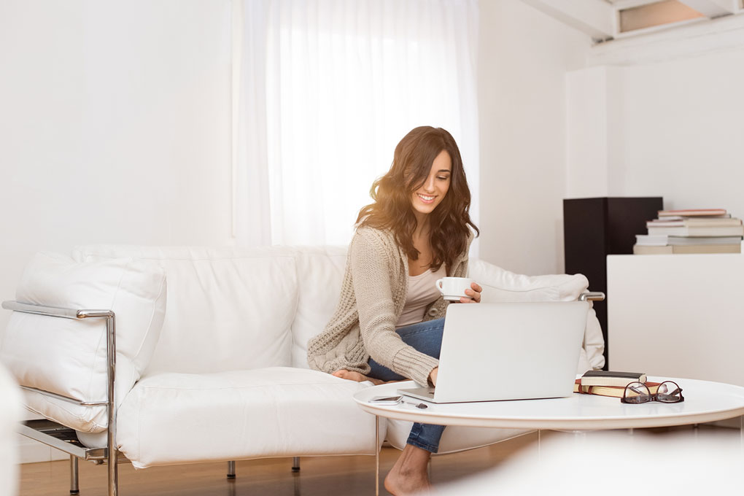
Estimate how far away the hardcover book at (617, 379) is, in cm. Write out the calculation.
Opposite edges: (580, 378), (646, 380)
Actual size ≈ 15.6 cm
Size in pixels = sqrt((646 - 580)^2 + (380 - 378)^2) = 66 px
Focal length ≈ 840 px
Distance = focal length * actual size / size in pixels = 840 * 15.6 / 66 = 198.5 cm
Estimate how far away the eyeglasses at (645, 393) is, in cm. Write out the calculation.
Opposite edges: (620, 398), (684, 398)
Actual size ≈ 14.0 cm
Size in pixels = 684 - 620 = 64 px
Distance = focal length * actual size / size in pixels = 840 * 14.0 / 64 = 183.8 cm
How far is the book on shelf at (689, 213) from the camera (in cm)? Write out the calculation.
Opposite edges: (658, 214), (729, 214)
Actual size ≈ 34.3 cm
Size in pixels = 729 - 658 = 71 px
Distance = focal length * actual size / size in pixels = 840 * 34.3 / 71 = 405.8 cm
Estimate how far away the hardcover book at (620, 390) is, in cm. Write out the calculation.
Opposite edges: (573, 387), (656, 390)
Actual size ≈ 19.2 cm
Size in pixels = sqrt((656 - 573)^2 + (390 - 387)^2) = 83 px
Distance = focal length * actual size / size in pixels = 840 * 19.2 / 83 = 194.3 cm
